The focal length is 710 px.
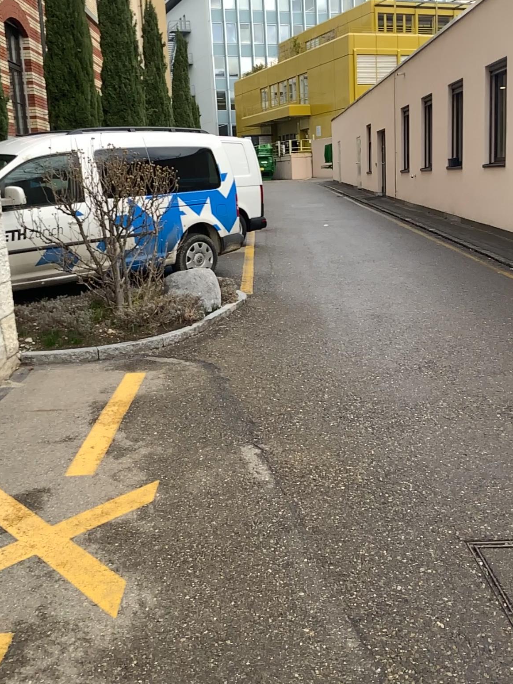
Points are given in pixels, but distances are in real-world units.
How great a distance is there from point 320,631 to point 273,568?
0.40 metres

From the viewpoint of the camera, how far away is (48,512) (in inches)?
124

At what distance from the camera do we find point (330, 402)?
4.39 meters

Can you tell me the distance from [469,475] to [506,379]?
160cm

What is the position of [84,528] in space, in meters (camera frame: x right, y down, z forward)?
(-0.70, 0.76, 2.92)

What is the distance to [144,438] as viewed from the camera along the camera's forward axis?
12.9ft

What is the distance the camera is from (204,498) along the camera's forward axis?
129 inches

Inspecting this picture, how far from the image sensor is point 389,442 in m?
3.82

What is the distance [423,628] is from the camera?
2.36m

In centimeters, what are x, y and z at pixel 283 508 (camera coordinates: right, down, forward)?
(12, 74, 317)

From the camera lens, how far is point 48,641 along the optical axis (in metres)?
2.34

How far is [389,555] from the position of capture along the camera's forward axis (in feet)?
9.13

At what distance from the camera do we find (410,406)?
14.2ft

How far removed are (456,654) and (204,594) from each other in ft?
2.85

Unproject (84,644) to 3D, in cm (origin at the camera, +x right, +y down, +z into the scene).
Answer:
(-55, 97, 232)
